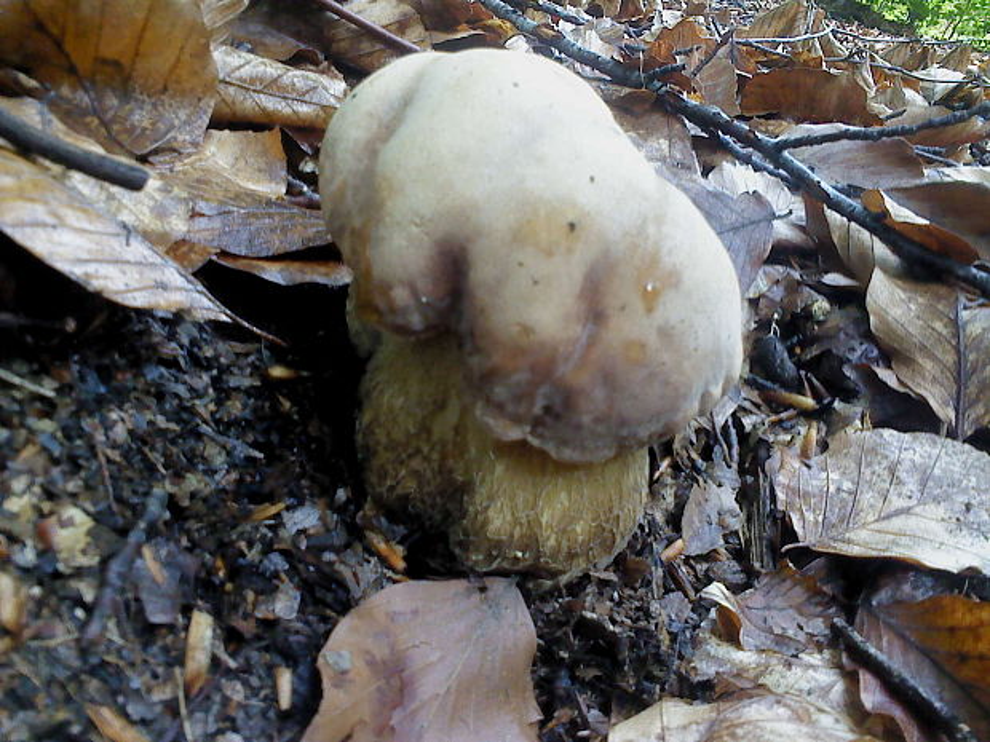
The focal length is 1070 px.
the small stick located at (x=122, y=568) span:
3cm
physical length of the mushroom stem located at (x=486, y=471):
7cm
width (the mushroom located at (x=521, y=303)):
7cm
